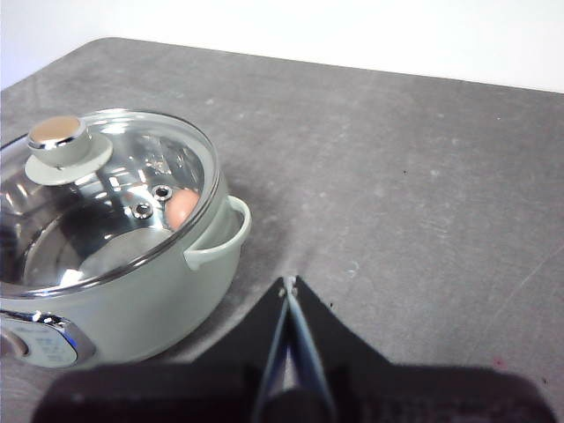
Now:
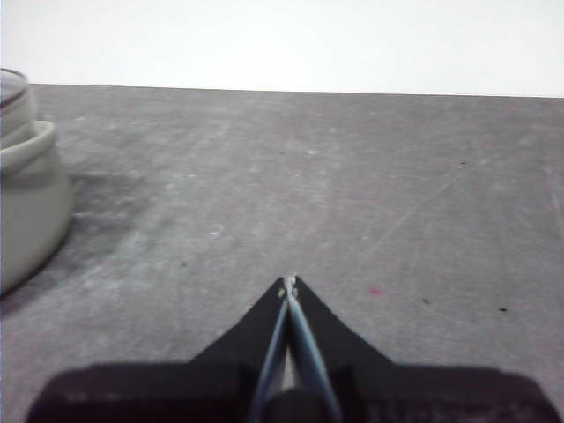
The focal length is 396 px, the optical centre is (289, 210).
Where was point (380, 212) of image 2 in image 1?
[505, 267]
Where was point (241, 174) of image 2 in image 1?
[367, 197]
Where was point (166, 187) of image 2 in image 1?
[303, 207]
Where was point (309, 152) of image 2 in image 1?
[432, 174]
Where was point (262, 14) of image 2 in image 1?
out of view
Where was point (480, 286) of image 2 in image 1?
out of view
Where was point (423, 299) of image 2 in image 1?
[542, 378]
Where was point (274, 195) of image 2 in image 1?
[402, 230]
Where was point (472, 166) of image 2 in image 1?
out of view
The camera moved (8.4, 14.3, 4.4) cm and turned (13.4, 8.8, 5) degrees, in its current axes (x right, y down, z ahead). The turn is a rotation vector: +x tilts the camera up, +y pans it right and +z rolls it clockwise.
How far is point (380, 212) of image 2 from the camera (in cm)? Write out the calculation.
In image 1: (505, 267)
Lens distortion: small
With the camera's turn undone = (505, 267) rotated by (-13.4, -8.8, -5) degrees = (449, 342)
Parallax in y = 342 - 212 = 130 px
Pixels from centre = 342 - 210 = 132 px
Depth = (focal length * move down - pixels from centre * move ahead) / parallax = (396 * 14.3 - 132 * 4.4) / 130 = (5662.8 - 580.8) / 130 = 5082 / 130 = 39.1 cm
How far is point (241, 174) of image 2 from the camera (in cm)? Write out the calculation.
In image 1: (367, 197)
Lens distortion: small
With the camera's turn undone = (367, 197) rotated by (-13.4, -8.8, -5) degrees = (308, 286)
Parallax in y = 286 - 174 = 112 px
Pixels from centre = 286 - 210 = 76 px
Depth = (focal length * move down - pixels from centre * move ahead) / parallax = (396 * 14.3 - 76 * 4.4) / 112 = (5662.8 - 334.4) / 112 = 5328.4 / 112 = 47.6 cm
